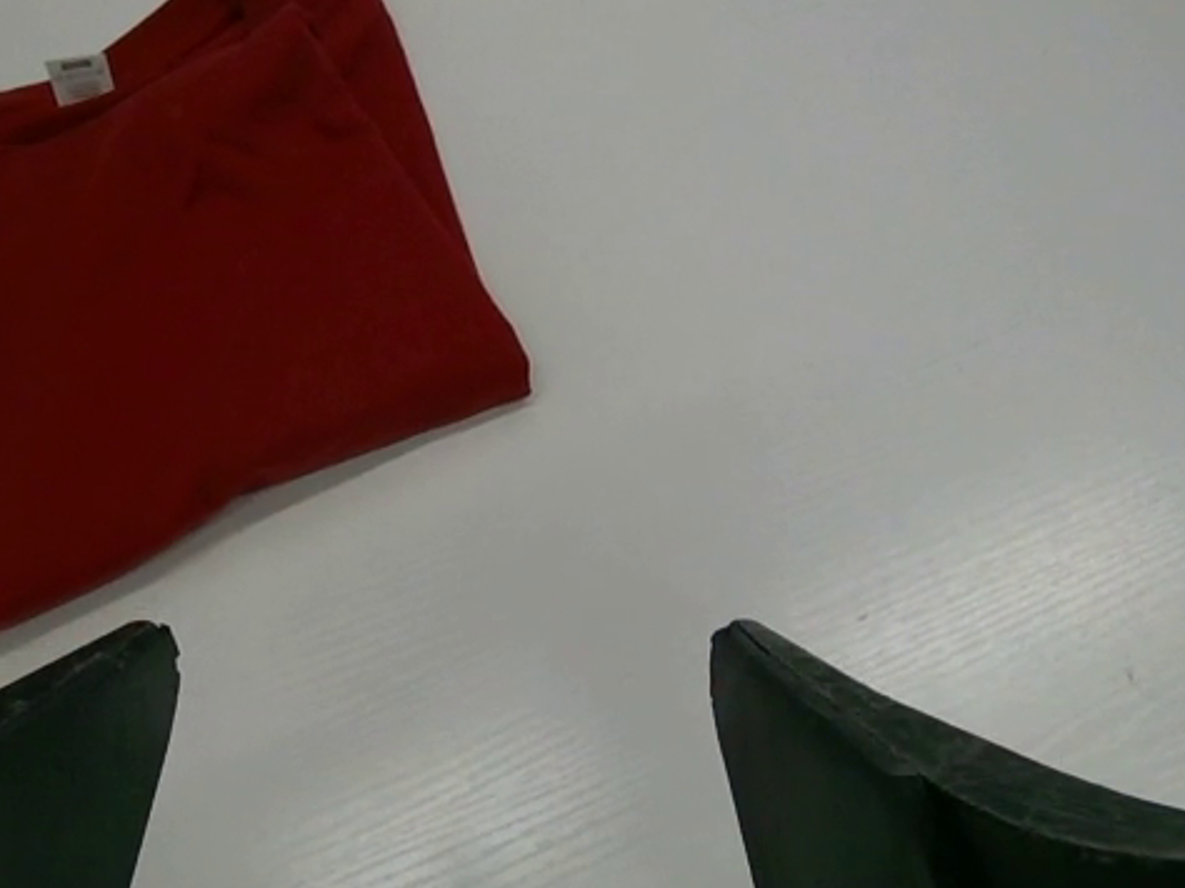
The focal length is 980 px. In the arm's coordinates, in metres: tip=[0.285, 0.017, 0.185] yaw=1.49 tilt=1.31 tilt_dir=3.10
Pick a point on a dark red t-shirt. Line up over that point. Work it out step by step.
Dark red t-shirt: pixel (38, 328)
Spot straight below the gripper: (533, 805)
Gap right in the picture ≈ -0.180 m
Gap up in the picture ≈ 0.173 m
Picture right, in the arm's axes = (cos(yaw), sin(yaw)) = (cos(1.49), sin(1.49)) = (0.081, 0.997)
Picture up, in the arm's axes = (-sin(yaw), cos(yaw)) = (-0.997, 0.081)
Move = gap right × picture right + gap up × picture up = -0.180 × (0.081, 0.997) + 0.173 × (-0.997, 0.081) = (-0.187, -0.165) m
Goal = tip + move = (0.285, 0.017) + (-0.187, -0.165) = (0.098, -0.148) m
Distance to move = √((-0.187)² + (-0.165)²) = 0.249 m
Lined up to begin with (within 0.02 m)? 0.249 ≥ 0.02, so no
